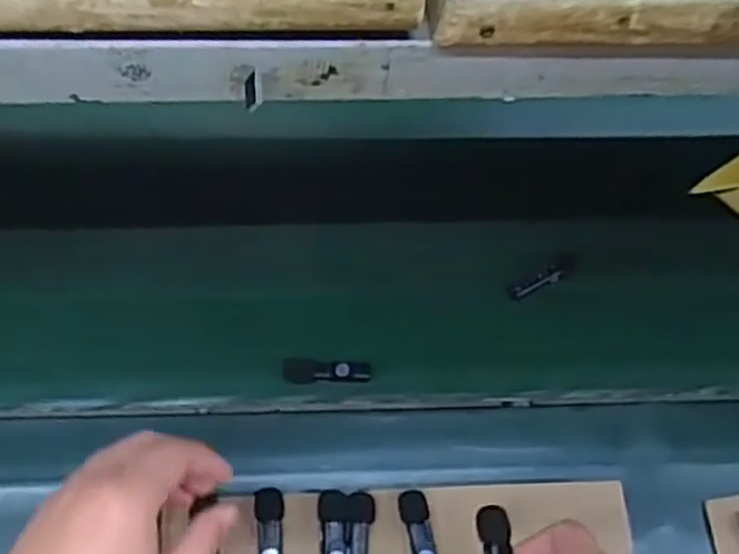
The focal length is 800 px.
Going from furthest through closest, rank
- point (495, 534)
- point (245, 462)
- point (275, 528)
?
1. point (245, 462)
2. point (275, 528)
3. point (495, 534)

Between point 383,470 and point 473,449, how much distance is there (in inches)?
2.83

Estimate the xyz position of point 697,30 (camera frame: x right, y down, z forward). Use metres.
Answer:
(0.080, -0.061, 0.210)

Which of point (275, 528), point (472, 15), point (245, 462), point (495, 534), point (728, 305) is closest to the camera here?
point (472, 15)

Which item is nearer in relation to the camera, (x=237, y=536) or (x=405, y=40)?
(x=405, y=40)

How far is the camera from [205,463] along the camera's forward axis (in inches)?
14.95

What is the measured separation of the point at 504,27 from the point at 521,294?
18.86 inches

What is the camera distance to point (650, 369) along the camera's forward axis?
2.204 ft

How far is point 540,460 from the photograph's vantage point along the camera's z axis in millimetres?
618

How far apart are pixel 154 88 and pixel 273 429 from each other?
412 mm

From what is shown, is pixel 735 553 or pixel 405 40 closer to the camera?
pixel 405 40

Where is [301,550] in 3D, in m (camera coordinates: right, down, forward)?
(-0.046, 0.185, 0.532)

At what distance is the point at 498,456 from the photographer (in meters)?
0.614

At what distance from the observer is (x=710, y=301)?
2.154 ft

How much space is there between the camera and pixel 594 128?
1.971ft

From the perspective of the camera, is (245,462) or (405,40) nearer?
(405,40)

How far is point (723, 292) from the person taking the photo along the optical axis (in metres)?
0.653

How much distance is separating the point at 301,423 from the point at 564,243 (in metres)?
0.255

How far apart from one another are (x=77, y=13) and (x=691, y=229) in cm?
56.9

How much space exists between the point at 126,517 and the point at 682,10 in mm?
272

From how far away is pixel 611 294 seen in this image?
2.211 feet

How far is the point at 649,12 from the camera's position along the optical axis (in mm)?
205

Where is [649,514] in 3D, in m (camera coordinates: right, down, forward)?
(0.205, 0.176, 0.608)
